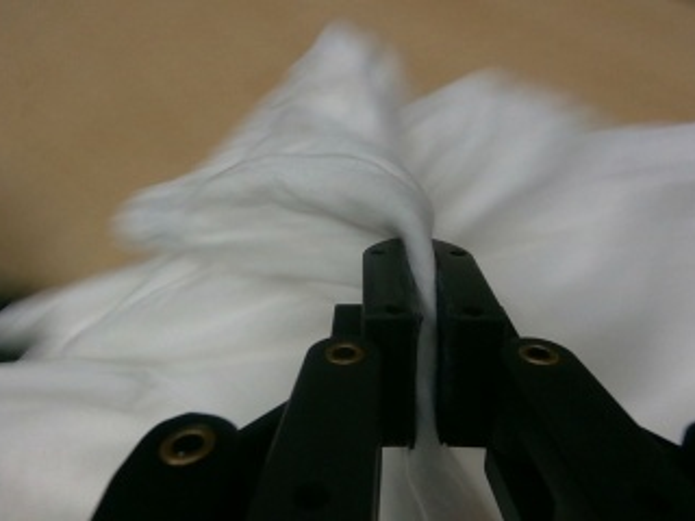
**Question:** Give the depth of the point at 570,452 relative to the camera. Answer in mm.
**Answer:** 52

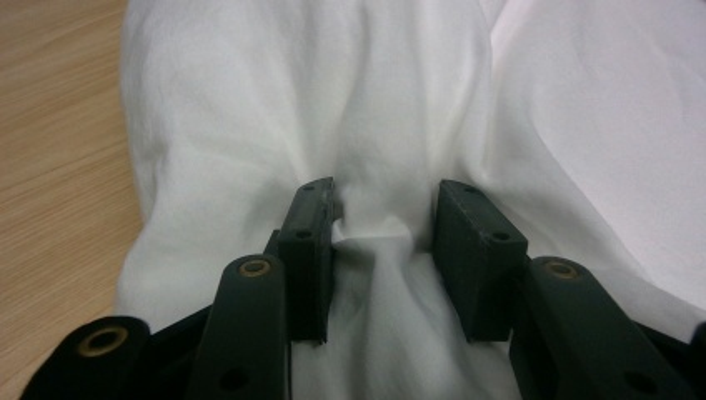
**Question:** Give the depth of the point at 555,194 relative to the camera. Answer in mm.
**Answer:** 109

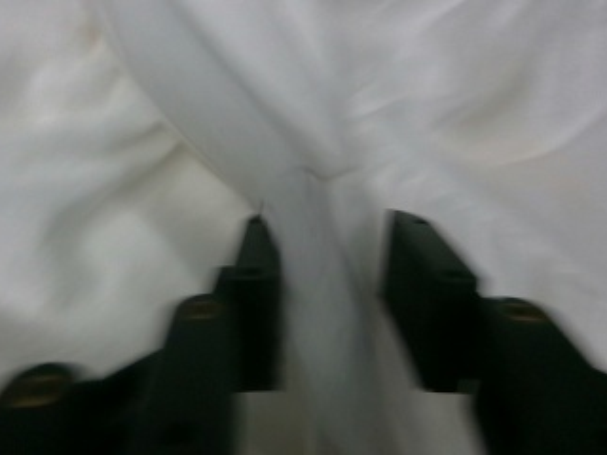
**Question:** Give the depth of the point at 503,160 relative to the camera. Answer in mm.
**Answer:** 176

